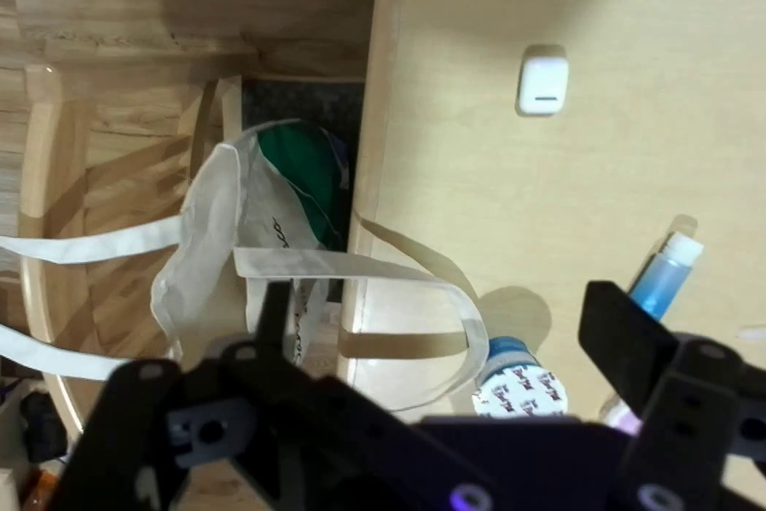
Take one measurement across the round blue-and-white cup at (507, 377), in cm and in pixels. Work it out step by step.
Real size ≈ 8.3 cm
Edge pixels: (478, 377), (556, 377)
Size in the image = 556 − 478 = 78 px
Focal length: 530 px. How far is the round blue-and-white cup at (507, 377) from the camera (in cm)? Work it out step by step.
Distance from the camera = focal length × real size ÷ size in the image = 530 × 8.3 ÷ 78 = 56.4 cm
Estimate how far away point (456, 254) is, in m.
0.60
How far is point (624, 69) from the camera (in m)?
0.52
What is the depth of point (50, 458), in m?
1.52
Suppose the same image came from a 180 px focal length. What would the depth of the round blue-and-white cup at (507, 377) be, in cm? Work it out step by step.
Distance from the camera = focal length × real size ÷ size in the image = 180 × 8.3 ÷ 78 = 19.2 cm
